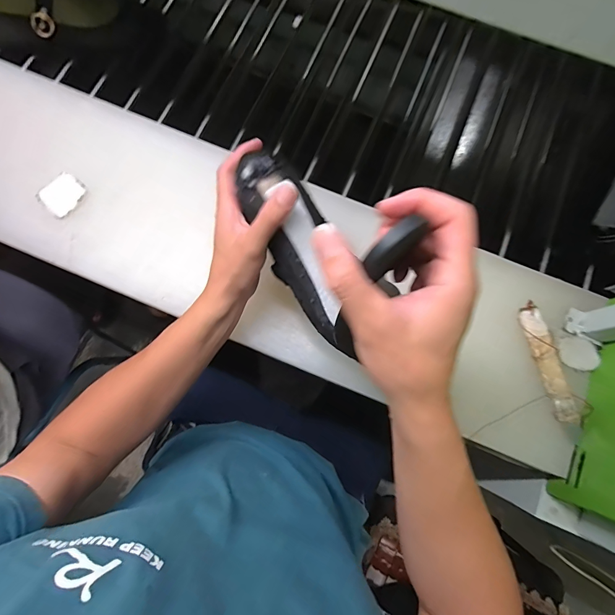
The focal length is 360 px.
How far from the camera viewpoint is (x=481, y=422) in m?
0.435

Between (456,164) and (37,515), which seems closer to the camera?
(37,515)

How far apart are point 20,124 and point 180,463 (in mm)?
527

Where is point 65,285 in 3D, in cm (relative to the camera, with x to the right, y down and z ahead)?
(-46.8, -4.3, 70.4)

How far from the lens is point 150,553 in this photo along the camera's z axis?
254mm

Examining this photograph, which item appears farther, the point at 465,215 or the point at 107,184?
the point at 107,184

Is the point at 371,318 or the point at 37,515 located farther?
the point at 37,515

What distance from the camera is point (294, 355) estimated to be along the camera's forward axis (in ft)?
1.491

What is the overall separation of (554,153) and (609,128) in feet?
0.642

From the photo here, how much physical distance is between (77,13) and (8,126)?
212 mm

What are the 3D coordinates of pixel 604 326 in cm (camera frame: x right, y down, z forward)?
(34.9, 2.2, 42.8)

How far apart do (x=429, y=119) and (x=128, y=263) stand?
735 millimetres

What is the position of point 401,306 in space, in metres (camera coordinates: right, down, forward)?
(0.059, -0.001, 0.228)

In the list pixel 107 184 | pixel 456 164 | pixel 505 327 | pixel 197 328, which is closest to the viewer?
pixel 197 328

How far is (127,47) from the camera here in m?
0.591

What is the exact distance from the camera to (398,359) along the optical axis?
0.226 m

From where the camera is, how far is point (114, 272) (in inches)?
18.67

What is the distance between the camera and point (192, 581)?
0.250 metres

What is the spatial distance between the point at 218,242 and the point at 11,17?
56.0 centimetres

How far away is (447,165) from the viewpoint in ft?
2.716

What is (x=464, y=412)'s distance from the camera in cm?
44.4

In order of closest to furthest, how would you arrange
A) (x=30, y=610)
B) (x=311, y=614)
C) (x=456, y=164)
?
(x=30, y=610), (x=311, y=614), (x=456, y=164)

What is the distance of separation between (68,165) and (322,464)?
54.2 cm
